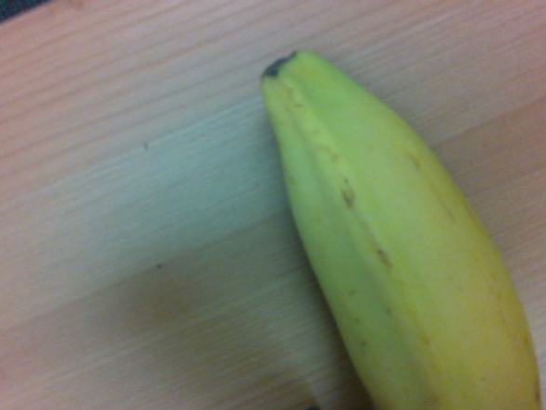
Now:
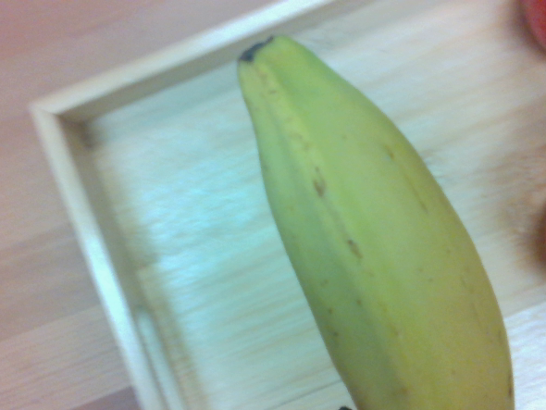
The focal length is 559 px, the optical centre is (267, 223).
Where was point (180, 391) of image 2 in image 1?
out of view
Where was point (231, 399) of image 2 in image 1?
out of view
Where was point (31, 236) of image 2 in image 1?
out of view
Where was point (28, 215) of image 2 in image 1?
out of view
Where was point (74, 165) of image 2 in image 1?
out of view
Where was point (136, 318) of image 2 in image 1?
out of view
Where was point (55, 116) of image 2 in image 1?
out of view
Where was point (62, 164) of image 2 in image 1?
out of view
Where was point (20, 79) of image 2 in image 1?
out of view
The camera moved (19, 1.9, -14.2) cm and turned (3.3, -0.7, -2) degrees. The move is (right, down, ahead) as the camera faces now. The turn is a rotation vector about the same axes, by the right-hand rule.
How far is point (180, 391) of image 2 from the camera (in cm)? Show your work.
Match in image 1: out of view, so can't triangulate
Depth by eye ≈ 24.0 cm
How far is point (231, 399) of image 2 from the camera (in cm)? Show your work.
Match in image 1: out of view, so can't triangulate
Depth by eye ≈ 24.0 cm
